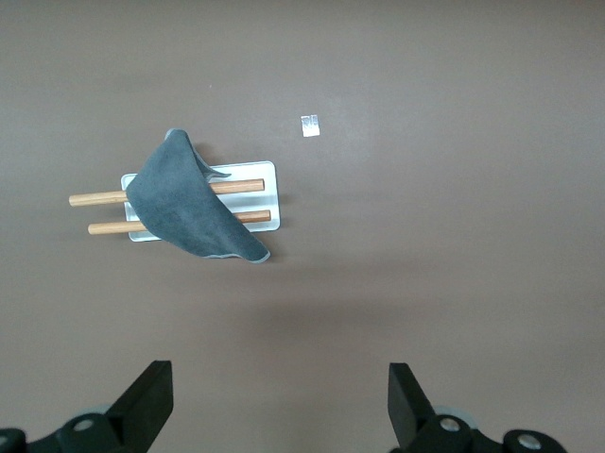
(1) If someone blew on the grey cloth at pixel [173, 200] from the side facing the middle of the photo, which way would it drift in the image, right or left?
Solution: Left.
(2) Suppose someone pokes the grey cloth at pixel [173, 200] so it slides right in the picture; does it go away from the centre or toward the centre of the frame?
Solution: Toward the centre.
